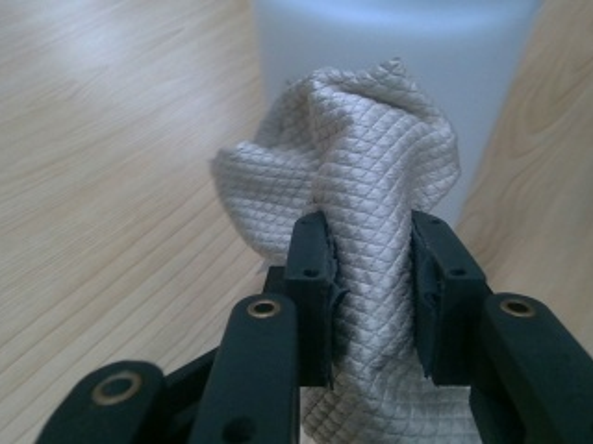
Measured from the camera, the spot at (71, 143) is 10.0 inches away.
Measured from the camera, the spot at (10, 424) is 6.2 inches away.
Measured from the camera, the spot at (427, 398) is 3.3 inches away.
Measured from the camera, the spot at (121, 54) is 12.5 inches away.
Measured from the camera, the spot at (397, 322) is 3.2 inches away.
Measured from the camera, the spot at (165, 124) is 10.3 inches away.
